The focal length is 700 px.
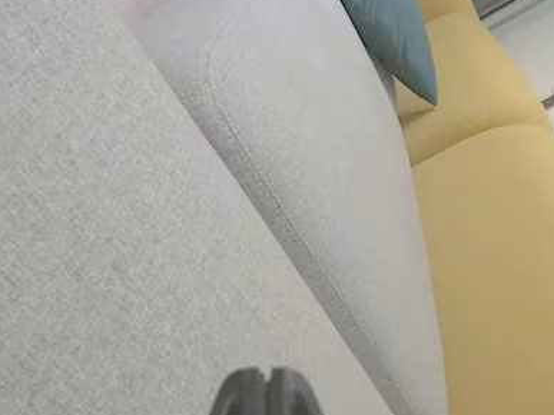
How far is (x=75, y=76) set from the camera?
32.6 cm

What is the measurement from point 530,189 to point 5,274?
1288 mm

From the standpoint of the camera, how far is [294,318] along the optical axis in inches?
16.44

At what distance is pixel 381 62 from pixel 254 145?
1259 mm

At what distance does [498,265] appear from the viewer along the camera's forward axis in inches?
46.66

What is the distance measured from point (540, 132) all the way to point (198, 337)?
1475 millimetres

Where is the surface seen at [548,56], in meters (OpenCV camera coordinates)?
(1.026, -0.560, 2.785)

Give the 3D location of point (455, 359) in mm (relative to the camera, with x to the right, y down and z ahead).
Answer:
(267, 226, 1024)

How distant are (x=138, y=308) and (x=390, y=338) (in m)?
0.52

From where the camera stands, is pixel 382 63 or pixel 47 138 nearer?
pixel 47 138

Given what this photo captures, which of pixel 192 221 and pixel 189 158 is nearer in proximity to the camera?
pixel 192 221

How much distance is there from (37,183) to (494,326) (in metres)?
0.92

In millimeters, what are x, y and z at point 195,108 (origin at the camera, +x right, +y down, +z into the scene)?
(-73, -86, 644)

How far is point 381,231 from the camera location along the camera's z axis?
83.5cm

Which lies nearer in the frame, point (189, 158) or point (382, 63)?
point (189, 158)

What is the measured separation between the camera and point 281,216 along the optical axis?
2.172 ft

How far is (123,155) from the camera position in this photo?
32.6 cm

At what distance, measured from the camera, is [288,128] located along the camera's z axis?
2.341 feet

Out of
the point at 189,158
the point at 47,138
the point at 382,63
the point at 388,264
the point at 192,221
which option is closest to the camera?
the point at 47,138

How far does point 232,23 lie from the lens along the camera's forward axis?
79.4 cm

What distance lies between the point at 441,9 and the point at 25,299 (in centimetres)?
284.1

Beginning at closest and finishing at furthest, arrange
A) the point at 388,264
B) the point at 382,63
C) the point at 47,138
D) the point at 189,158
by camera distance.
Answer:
the point at 47,138 → the point at 189,158 → the point at 388,264 → the point at 382,63

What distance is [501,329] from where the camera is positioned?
103.3 centimetres
